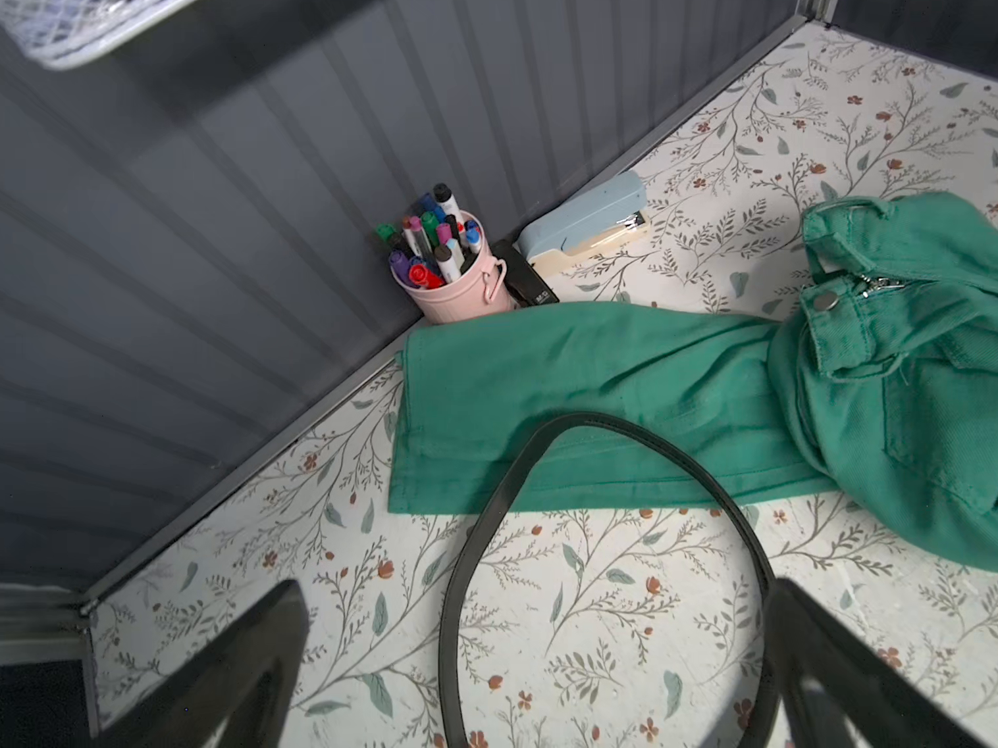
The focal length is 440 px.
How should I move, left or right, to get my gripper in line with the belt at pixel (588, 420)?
right
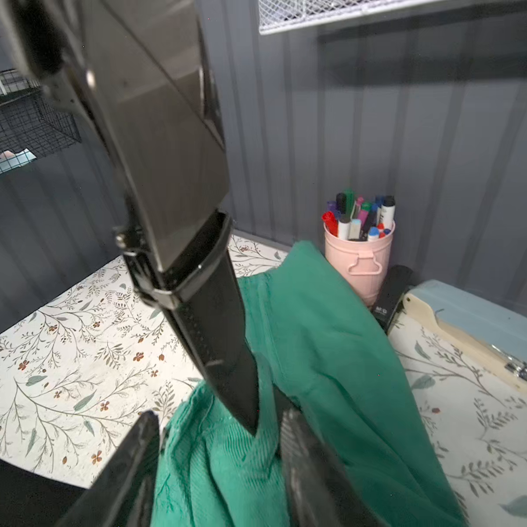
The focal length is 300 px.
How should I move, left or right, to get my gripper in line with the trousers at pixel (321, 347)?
right
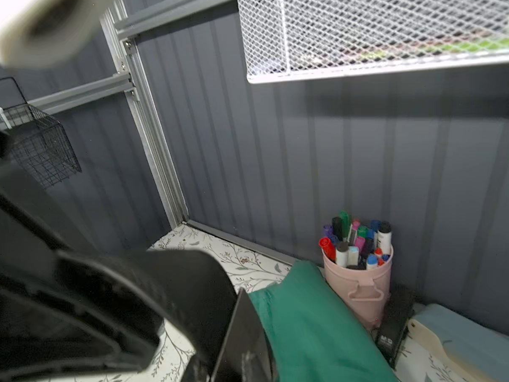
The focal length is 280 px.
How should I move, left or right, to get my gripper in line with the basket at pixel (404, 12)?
right
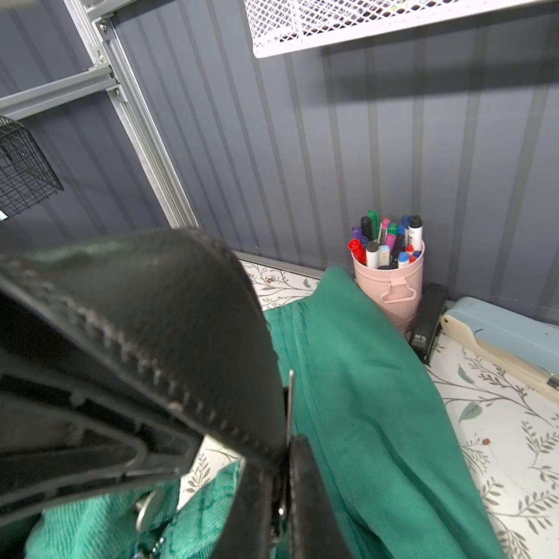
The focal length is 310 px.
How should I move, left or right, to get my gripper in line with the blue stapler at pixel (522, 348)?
right
